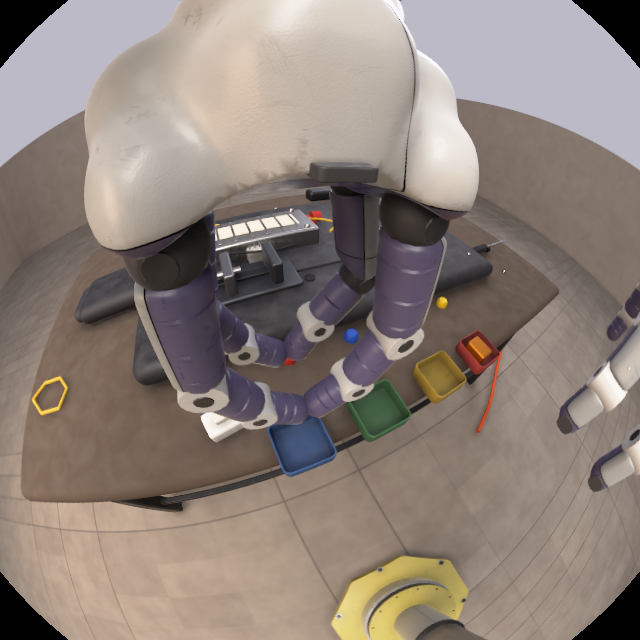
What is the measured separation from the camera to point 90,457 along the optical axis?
0.257 meters

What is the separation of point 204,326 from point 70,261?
4524 mm

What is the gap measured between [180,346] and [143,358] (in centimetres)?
38.9

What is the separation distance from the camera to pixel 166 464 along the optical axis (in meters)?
0.288

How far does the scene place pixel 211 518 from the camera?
2.455 feet

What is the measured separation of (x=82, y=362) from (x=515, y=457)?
1877 mm

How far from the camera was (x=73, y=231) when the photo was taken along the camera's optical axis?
3.320m

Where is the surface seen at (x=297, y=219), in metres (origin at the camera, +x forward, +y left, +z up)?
(0.617, 0.060, 0.269)

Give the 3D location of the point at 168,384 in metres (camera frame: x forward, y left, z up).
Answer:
(0.390, 0.285, -0.121)

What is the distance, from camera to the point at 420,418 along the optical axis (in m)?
1.132

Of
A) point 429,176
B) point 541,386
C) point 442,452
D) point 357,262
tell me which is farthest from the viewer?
point 541,386

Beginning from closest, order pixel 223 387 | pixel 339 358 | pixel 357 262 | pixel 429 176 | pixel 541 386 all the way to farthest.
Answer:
pixel 429 176 < pixel 223 387 < pixel 357 262 < pixel 339 358 < pixel 541 386

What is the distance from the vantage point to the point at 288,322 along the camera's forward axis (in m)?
0.434

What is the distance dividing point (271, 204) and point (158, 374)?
905mm

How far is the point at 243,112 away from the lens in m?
0.035

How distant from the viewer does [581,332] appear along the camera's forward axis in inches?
62.77

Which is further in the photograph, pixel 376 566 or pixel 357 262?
pixel 376 566

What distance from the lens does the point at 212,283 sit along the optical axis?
79mm

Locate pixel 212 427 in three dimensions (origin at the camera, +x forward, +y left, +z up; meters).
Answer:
(0.319, 0.161, -0.161)

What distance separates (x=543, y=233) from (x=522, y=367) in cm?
484.9

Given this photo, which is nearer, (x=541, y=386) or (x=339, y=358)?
(x=339, y=358)

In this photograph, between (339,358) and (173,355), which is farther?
(339,358)

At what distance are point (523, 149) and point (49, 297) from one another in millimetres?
8946
